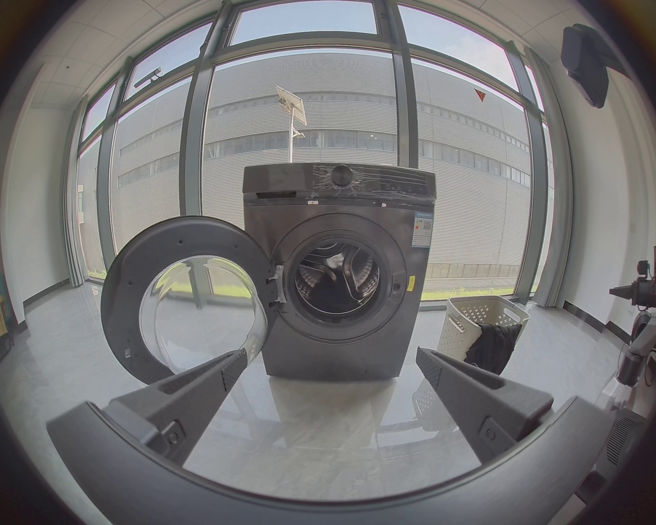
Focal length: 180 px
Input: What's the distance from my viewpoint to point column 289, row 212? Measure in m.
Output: The depth is 0.498 m.
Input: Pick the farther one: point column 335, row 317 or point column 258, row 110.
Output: That would be point column 258, row 110.
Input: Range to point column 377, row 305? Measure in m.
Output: Somewhere near 0.582 m.
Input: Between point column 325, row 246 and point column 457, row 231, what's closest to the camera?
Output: Looks like point column 325, row 246.
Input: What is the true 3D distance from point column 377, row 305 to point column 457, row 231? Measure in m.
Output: 1.052 m
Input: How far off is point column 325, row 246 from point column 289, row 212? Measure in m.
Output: 0.151 m or so.
